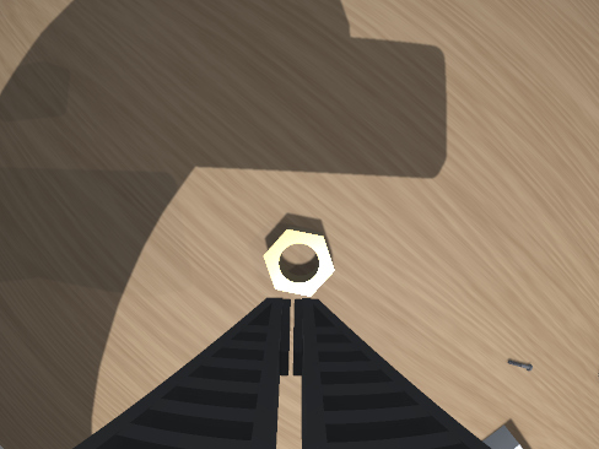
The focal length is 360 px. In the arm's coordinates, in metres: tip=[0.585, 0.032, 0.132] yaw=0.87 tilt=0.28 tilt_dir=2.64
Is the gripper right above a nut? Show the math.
Nut: at (296, 280)
Spot straight below the gripper: (305, 247)
Error right in the picture ~ -0.005 m
Error up in the picture ~ -0.019 m
Picture right, in the arm's axes = (cos(yaw), sin(yaw)) = (cos(0.87), sin(0.87)) = (0.645, 0.764)
Picture up, in the arm's axes = (-sin(yaw), cos(yaw)) = (-0.764, 0.645)
Move = error right * picture right + error up * picture up = -0.005 * (0.645, 0.764) + (-0.019) * (-0.764, 0.645) = (0.011, -0.016) m
New position = tip + move = (0.585, 0.032) + (0.011, -0.016) = (0.596, 0.016) m
Distance to move = sqrt(0.011**2 + (-0.016)**2) = 0.019 m
Lined up (within 0.02 m)? 0.019 < 0.02, so yes
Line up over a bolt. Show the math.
Bolt: at (519, 364)
Spot straight below the gripper: (305, 247)
Error right in the picture ~ 0.171 m
Error up in the picture ~ -0.096 m
Picture right, in the arm's axes = (cos(yaw), sin(yaw)) = (cos(0.87), sin(0.87)) = (0.645, 0.764)
Picture up, in the arm's axes = (-sin(yaw), cos(yaw)) = (-0.764, 0.645)
Move = error right * picture right + error up * picture up = 0.171 * (0.645, 0.764) + (-0.096) * (-0.764, 0.645) = (0.184, 0.069) m
New position = tip + move = (0.585, 0.032) + (0.184, 0.069) = (0.769, 0.101) m
Distance to move = sqrt(0.184**2 + 0.069**2) = 0.197 m
Already lined up (within 0.02 m)? 0.197 >= 0.02, so no
